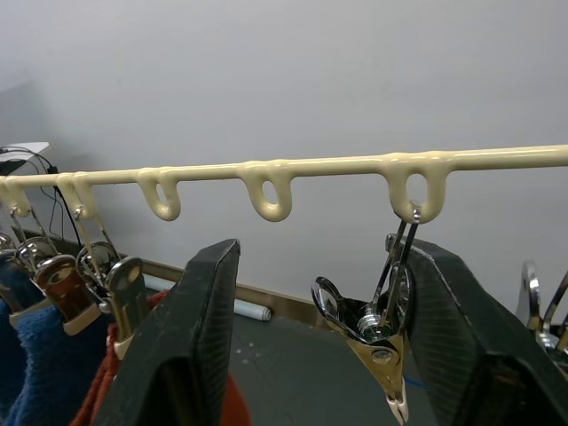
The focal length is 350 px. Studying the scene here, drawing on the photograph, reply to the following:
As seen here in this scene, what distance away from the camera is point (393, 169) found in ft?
0.304

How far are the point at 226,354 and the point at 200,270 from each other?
0.022m

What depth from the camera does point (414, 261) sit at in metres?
0.089

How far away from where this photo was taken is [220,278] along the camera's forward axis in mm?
80

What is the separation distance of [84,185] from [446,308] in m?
0.135

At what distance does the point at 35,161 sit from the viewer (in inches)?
36.31

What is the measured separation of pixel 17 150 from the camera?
3.050 feet

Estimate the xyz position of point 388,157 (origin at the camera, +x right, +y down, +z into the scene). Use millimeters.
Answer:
(28, -14, 93)

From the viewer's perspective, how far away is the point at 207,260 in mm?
85

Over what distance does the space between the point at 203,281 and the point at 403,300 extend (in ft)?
0.175

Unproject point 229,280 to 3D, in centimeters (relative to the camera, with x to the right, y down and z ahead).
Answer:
(-1.4, 1.8, 8.9)

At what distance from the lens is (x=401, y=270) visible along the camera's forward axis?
94 millimetres

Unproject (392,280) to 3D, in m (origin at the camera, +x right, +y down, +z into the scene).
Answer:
(0.031, 0.020, 0.098)

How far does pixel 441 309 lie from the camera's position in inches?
2.85

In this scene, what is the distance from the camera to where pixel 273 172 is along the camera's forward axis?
106 millimetres
